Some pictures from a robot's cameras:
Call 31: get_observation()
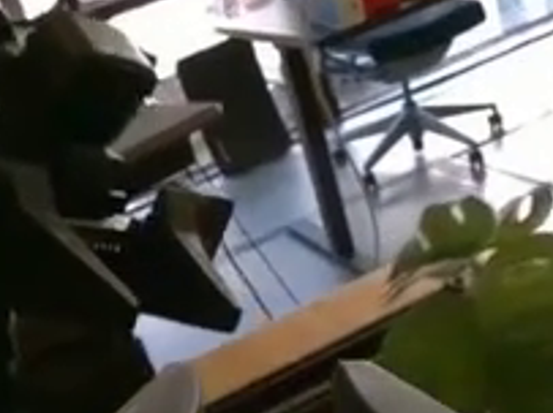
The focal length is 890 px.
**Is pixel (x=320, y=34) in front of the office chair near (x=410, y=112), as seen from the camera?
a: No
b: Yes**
b

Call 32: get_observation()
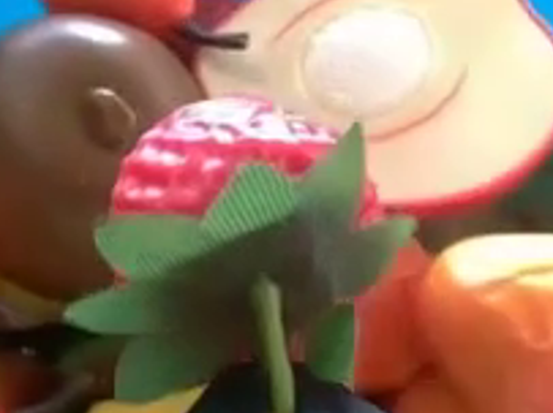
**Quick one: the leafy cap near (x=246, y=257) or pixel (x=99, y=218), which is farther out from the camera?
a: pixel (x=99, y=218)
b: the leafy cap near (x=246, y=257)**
a

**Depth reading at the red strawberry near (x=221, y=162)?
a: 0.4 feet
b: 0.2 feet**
a

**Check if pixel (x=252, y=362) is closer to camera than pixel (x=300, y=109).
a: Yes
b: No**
a

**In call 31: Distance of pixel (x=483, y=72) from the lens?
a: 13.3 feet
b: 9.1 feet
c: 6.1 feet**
a

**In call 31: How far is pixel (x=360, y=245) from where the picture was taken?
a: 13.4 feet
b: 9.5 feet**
b

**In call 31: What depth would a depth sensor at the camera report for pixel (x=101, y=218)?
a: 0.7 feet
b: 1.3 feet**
b

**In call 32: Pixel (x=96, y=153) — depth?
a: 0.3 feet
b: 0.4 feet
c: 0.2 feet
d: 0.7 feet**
b

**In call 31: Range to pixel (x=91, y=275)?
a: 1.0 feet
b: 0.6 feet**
a

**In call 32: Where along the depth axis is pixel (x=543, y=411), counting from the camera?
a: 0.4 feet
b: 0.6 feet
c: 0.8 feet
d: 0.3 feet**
a

